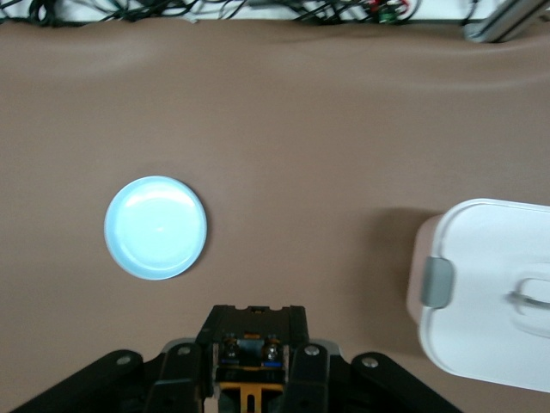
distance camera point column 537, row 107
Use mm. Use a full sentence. The picture puts point column 537, row 107 at a depth of 570 mm.
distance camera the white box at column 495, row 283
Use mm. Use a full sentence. The picture puts the white box at column 495, row 283 at a depth of 427 mm.
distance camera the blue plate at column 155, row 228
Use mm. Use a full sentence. The picture puts the blue plate at column 155, row 228 at a depth of 609 mm.
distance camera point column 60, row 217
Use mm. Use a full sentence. The picture puts point column 60, row 217 at a depth of 625 mm.
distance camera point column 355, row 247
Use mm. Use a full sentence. The picture puts point column 355, row 247 at a depth of 591 mm.
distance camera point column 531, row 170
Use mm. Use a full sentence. The picture puts point column 531, row 170 at a depth of 571 mm.
